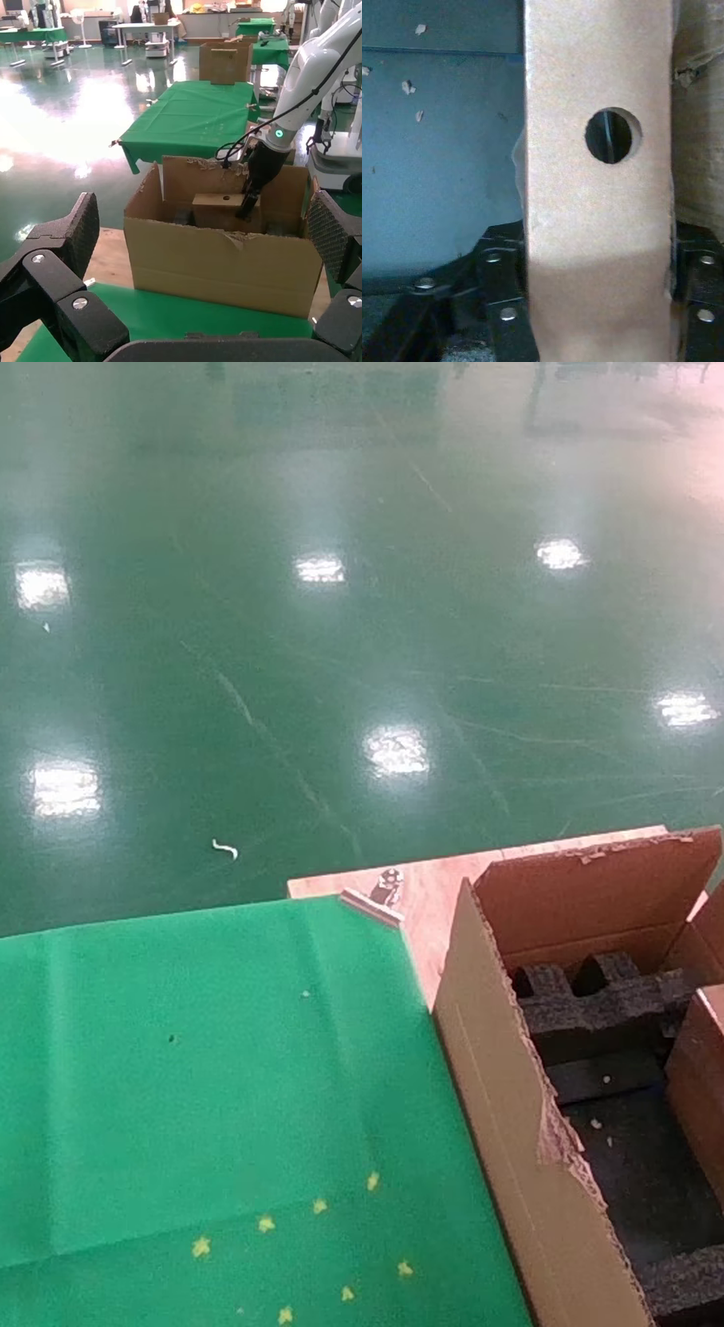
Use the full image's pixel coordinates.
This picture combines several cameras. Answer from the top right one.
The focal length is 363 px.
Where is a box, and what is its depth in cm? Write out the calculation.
Pixel: (596, 208)
Edge pixels: (527, 189), (673, 186)
Apparent size = √((673 - 527)² + (189 - 186)²) = 146 px
Physical size ≈ 4.9 cm
Depth = focal length · physical size / apparent size = 363 · 4.9 / 146 = 12.2 cm
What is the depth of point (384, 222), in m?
0.27
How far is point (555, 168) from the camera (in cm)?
11.6
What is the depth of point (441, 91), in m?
0.26
